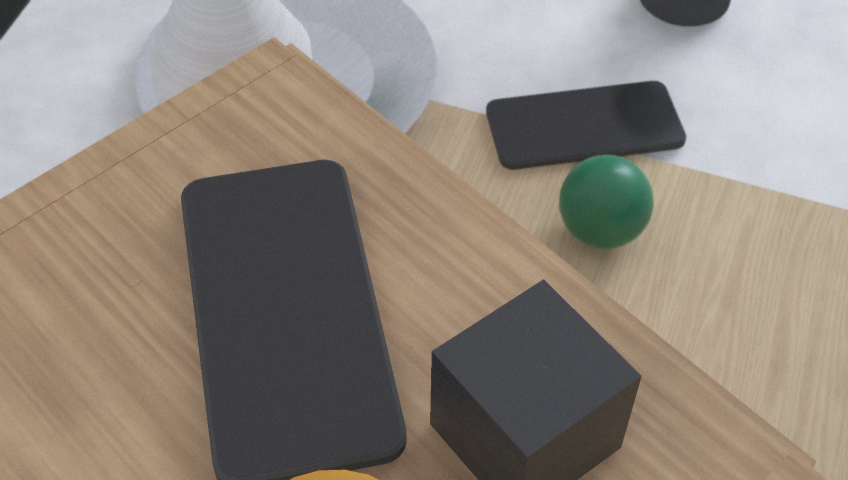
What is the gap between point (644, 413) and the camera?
442 millimetres

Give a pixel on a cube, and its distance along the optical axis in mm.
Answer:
(531, 392), 390 mm

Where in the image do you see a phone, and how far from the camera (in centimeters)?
(288, 325), 45.5 centimeters

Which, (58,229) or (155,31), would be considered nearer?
(58,229)

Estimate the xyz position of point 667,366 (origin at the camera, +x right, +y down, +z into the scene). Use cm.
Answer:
(9.3, 4.8, 45.5)

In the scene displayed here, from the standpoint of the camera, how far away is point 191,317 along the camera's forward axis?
467mm

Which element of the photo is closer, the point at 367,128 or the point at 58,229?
the point at 58,229

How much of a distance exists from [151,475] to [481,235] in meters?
0.163

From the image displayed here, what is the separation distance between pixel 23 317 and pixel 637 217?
1.536 ft

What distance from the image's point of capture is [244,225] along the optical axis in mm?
485

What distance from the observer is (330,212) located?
48.9cm

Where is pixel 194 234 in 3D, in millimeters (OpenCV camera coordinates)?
(-92, -2, 482)

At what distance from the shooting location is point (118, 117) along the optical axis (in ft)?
3.087

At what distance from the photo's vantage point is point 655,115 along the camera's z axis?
3.063ft

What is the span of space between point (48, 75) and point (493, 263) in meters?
0.605

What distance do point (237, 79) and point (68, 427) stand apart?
0.608 feet

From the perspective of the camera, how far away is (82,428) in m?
0.437

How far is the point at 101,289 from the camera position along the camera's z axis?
475 millimetres

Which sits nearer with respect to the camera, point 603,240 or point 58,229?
point 58,229
